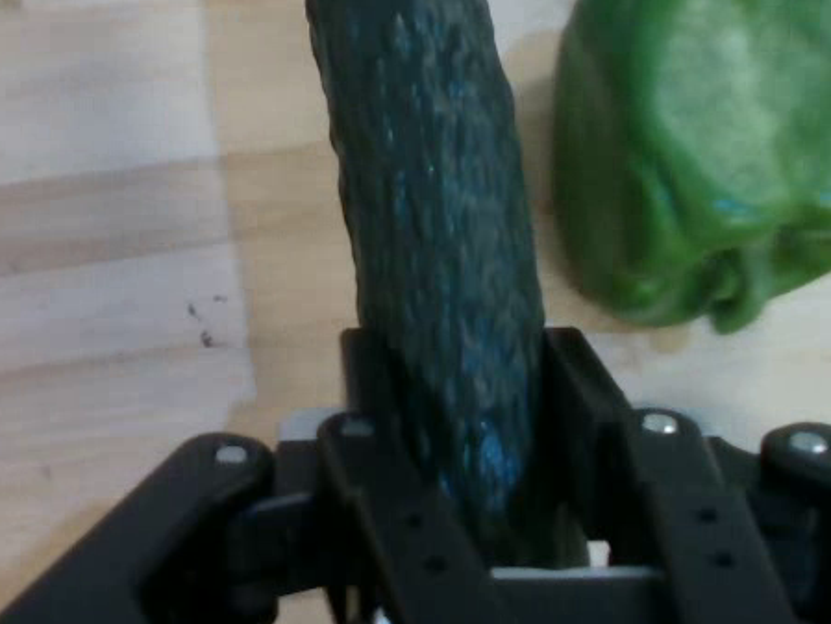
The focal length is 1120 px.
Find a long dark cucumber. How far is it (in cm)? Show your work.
Pixel: (419, 99)
Edge pixels: (340, 174), (517, 143)
Apparent size = √((517 - 340)² + (174 - 143)²) = 180 px
True size ≈ 2.7 cm
Distance from the camera = focal length × true size / apparent size = 1120 × 2.7 / 180 = 16.8 cm
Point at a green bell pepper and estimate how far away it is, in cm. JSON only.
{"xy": [704, 87], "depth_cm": 23.5}
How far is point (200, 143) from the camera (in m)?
0.290
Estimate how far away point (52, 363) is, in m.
0.271
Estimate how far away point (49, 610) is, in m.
0.103
